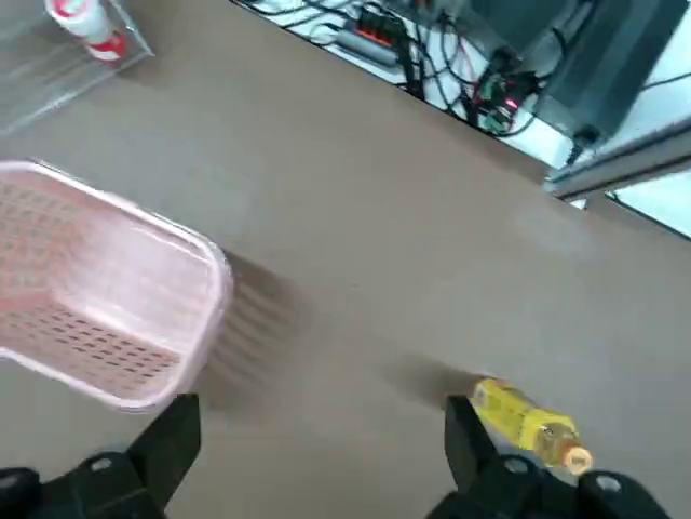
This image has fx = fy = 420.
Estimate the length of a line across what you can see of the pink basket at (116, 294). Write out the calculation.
Physical size ≈ 19.8 cm
Opposite edges: (53, 377), (128, 202)
Apparent size = √((128 - 53)² + (377 - 202)²) = 190 px
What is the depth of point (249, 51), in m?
0.623
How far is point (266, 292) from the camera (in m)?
0.614
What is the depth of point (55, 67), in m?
0.598
